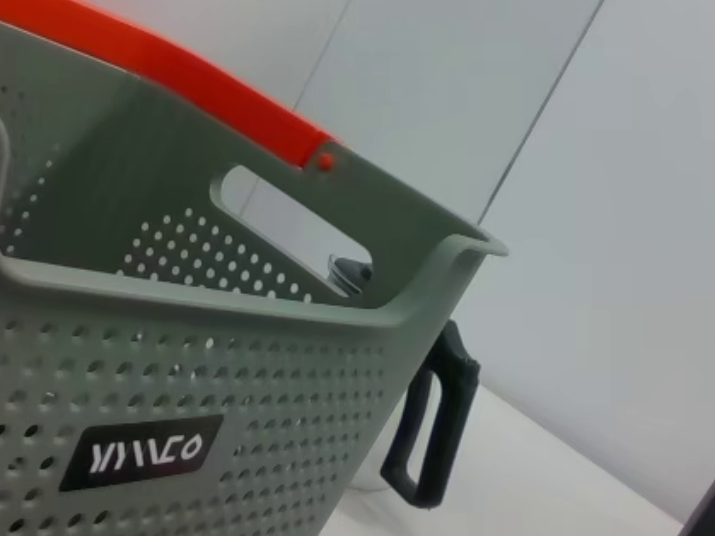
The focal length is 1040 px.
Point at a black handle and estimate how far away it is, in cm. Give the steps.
Location: (447, 361)
Edge pixels: (406, 500), (460, 339)
Apparent size = √((460 - 406)² + (500 - 339)²) = 170 px
Physical size ≈ 9.6 cm
Distance from the camera = focal length × physical size / apparent size = 1040 × 9.6 / 170 = 58.7 cm
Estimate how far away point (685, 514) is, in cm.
90.7
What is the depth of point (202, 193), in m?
0.543
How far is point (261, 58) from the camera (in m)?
0.650
